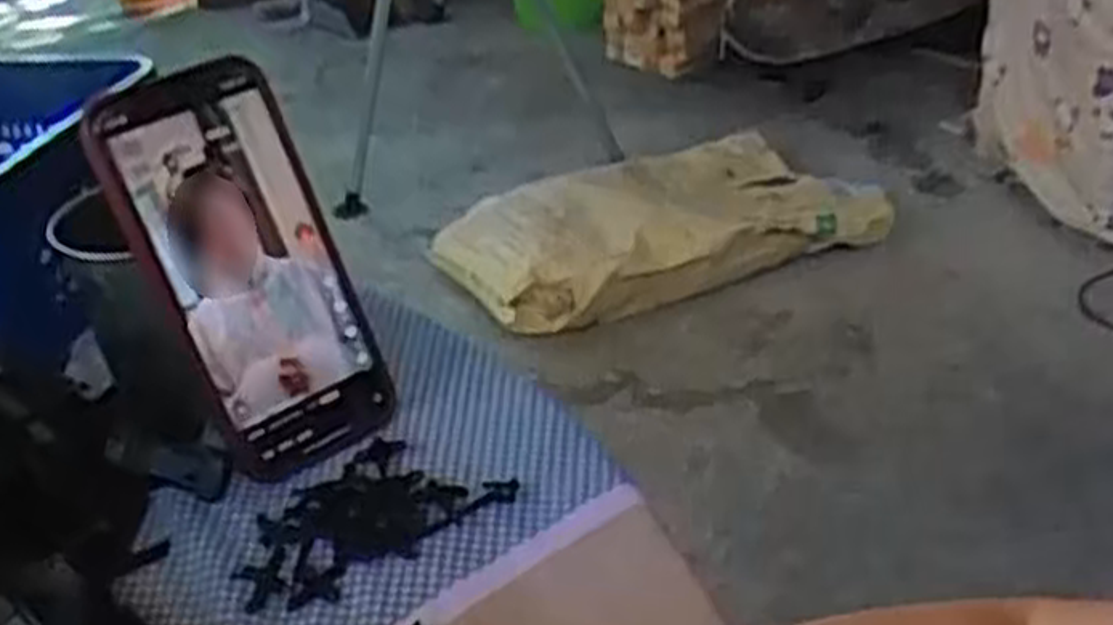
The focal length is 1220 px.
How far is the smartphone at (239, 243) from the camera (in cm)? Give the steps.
Edges: (157, 76), (334, 454)
Physical size parallel to the image plane: about 16.7 cm
Apparent size = sqrt((334 - 157)^2 + (454 - 76)^2) = 417 px
Depth = focal length * physical size / apparent size = 1220 * 16.7 / 417 = 48.9 cm
